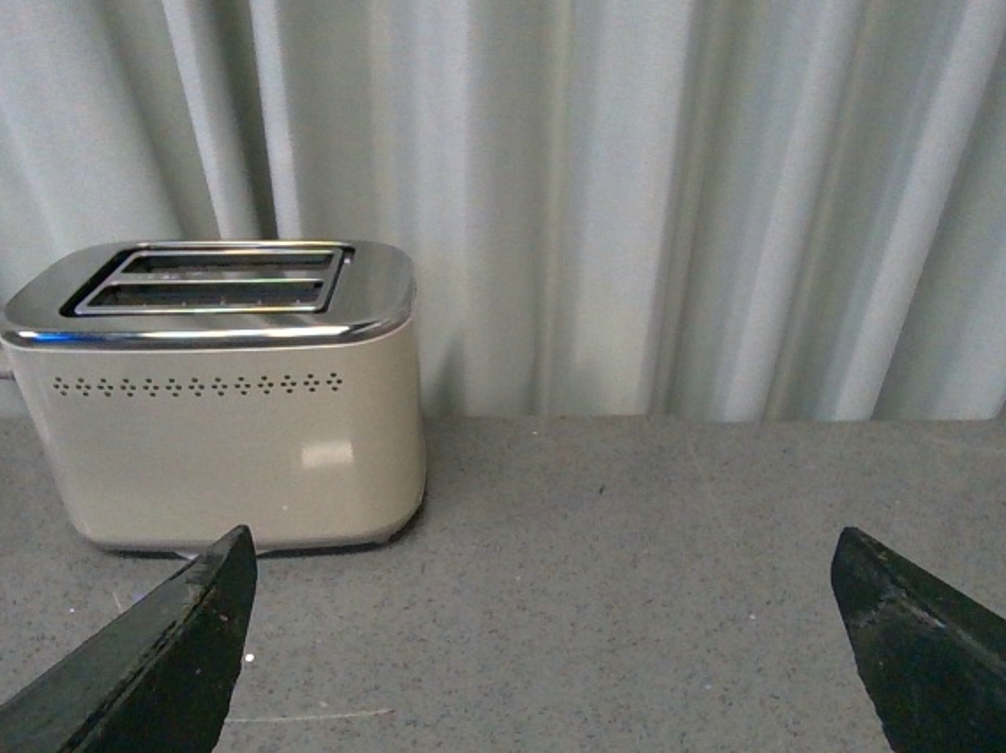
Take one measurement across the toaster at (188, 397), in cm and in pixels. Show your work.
Actual span ≈ 23.8 cm
Opposite edges: (27, 402), (419, 390)
Apparent span = √((419 - 27)² + (402 - 390)²) = 392 px
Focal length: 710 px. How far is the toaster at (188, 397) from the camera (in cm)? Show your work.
Depth = focal length × actual span / apparent span = 710 × 23.8 / 392 = 43.1 cm
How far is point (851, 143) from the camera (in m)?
0.560
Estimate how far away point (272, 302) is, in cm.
43.0
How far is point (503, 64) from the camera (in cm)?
52.4
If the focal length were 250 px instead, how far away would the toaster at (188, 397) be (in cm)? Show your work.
Depth = focal length × actual span / apparent span = 250 × 23.8 / 392 = 15.2 cm
